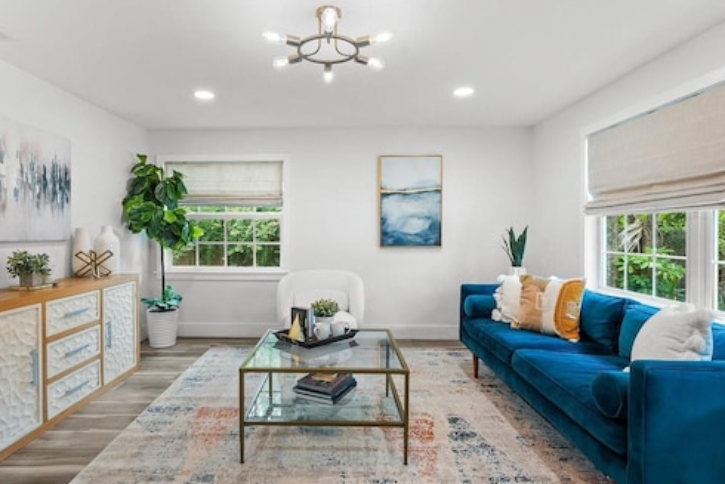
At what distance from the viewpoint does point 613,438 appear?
6.27 feet

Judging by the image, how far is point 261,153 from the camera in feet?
16.3

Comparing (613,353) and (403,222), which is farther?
(403,222)

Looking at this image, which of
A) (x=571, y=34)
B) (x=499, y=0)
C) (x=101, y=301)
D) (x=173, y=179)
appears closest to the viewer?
(x=499, y=0)

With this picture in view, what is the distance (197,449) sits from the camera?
2451 millimetres

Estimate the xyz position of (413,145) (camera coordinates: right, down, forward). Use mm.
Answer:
(549, -1063, 5043)

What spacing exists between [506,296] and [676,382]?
1.95 m

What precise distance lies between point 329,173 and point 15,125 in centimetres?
291

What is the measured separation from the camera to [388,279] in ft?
16.7

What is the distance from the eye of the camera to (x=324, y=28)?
2365mm

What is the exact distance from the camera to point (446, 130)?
16.6ft

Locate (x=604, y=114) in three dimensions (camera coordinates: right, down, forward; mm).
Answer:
(1885, -1001, 3706)

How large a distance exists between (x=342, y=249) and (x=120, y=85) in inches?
106

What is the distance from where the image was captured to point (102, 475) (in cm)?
217

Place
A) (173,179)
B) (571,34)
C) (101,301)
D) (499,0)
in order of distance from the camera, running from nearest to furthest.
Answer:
(499,0) < (571,34) < (101,301) < (173,179)

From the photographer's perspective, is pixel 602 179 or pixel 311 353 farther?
pixel 602 179

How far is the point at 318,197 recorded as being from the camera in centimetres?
503

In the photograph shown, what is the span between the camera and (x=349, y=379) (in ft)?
9.12

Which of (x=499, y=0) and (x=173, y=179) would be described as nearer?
(x=499, y=0)

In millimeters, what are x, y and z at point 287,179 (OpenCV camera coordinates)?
(-846, -696, 4996)

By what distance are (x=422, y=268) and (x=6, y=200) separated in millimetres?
3820

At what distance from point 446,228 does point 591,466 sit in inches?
116

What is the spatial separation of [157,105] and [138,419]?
272cm
